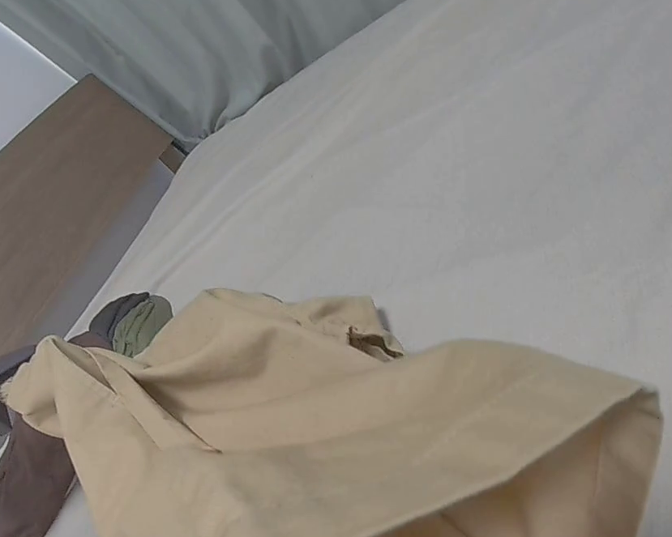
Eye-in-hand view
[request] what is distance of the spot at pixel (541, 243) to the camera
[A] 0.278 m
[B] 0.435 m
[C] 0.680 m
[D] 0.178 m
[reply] [A] 0.278 m
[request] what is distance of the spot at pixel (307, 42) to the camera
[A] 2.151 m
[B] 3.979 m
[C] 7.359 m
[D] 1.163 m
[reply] [D] 1.163 m
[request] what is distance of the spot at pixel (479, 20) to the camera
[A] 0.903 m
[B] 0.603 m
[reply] [B] 0.603 m
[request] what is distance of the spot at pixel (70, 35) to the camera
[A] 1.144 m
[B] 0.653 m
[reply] [A] 1.144 m
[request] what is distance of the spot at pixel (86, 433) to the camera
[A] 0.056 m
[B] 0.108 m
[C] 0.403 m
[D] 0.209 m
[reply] [D] 0.209 m
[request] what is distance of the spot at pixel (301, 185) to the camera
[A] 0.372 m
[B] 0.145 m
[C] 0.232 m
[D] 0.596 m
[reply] [D] 0.596 m
